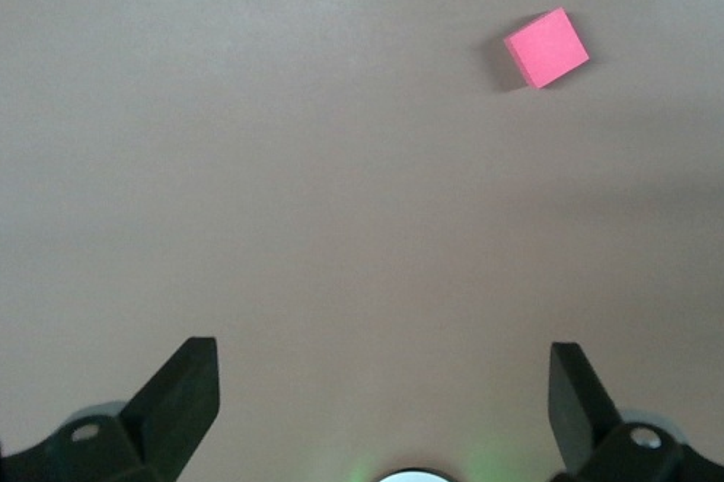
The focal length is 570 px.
Query: If the robot was trying to centre the pink cube seen at column 547, row 48, did its aim overshoot to the left?
Result: yes
Query: Suppose a fan blew on the pink cube seen at column 547, row 48 from the side that faces the centre of the picture. Which way would it get pushed, right or left?
Result: right
